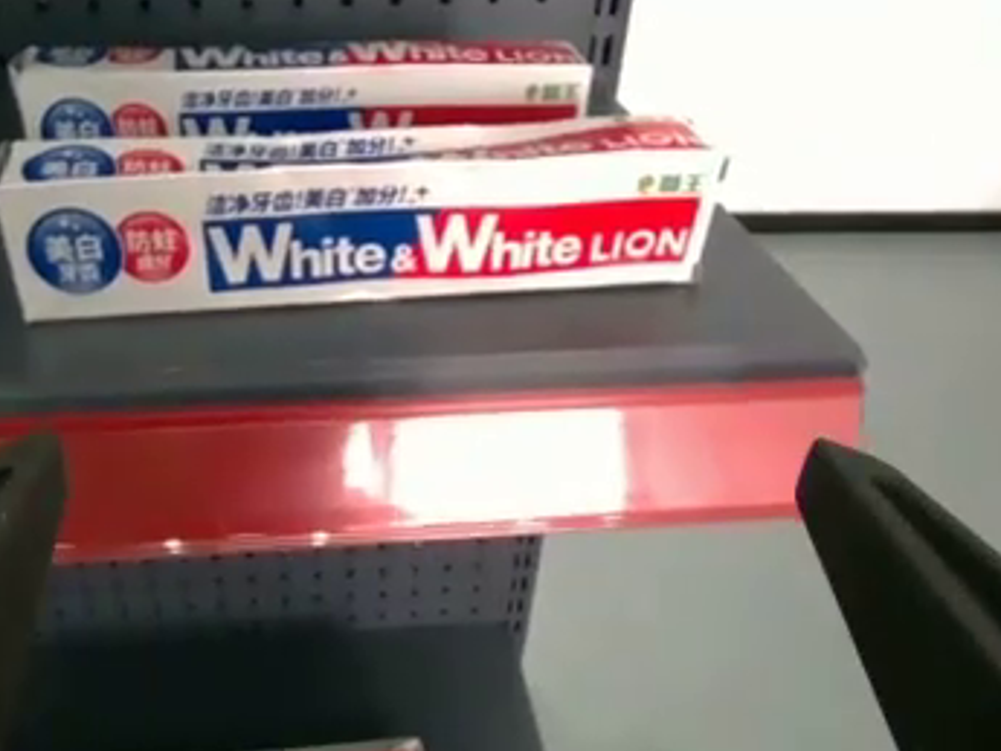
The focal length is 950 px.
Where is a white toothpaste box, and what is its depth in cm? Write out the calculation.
Position in the image: (97, 91)
Edge pixels: (16, 93), (590, 83)
Span in the image = √((590 − 16)² + (93 − 83)²) = 574 px
True span ≈ 21.3 cm
Depth = focal length × true span / span in the image = 950 × 21.3 / 574 = 35.3 cm
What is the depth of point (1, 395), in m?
0.258
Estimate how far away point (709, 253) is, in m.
0.328
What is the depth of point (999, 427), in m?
1.971
